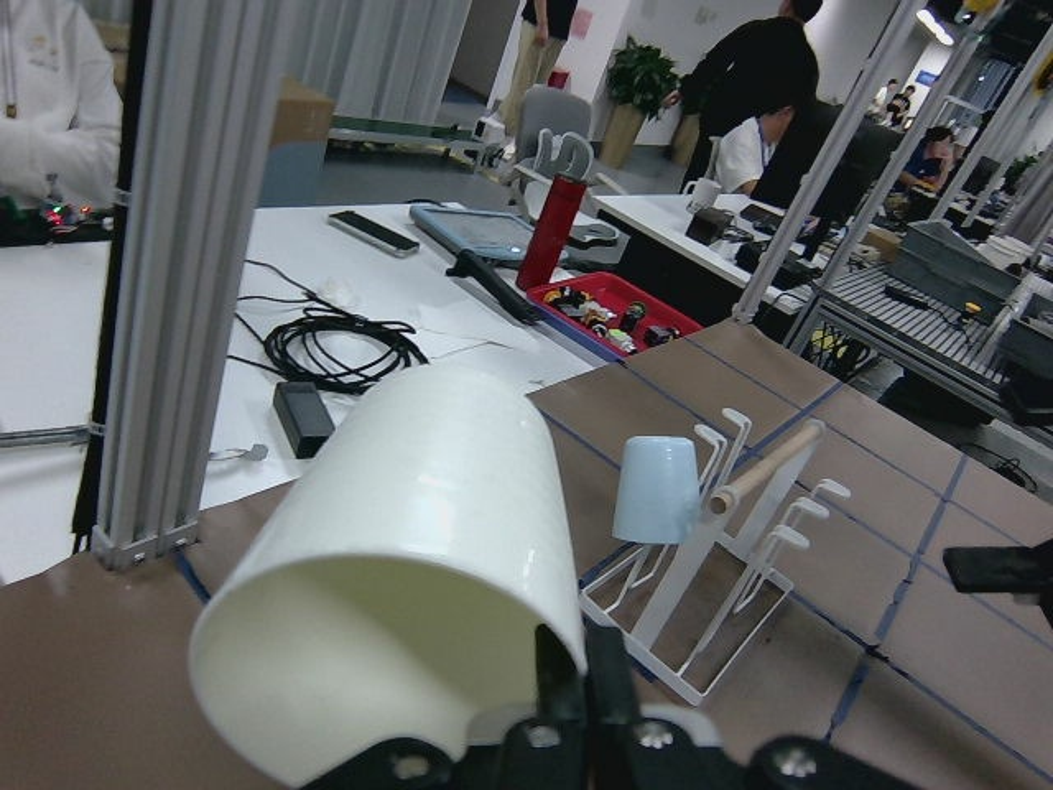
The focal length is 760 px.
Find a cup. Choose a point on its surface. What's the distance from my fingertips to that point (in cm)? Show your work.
Where the fingertips would meet: at (589, 671), depth: about 16.0 cm
Cup: at (655, 509), depth: about 56.5 cm
Forward = object depth - fingertip depth = 56.5 - 16.0 = 40.5 cm
Right of the fingertips: about 7.9 cm
Down from the fingertips: about 2.7 cm
Distance = sqrt(forward^2 + right^2 + down^2) = sqrt(40.5^2 + 7.9^2 + 2.7^2) = 41.4 cm
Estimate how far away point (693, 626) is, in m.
0.691
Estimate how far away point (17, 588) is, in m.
0.487
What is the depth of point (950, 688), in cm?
74.4
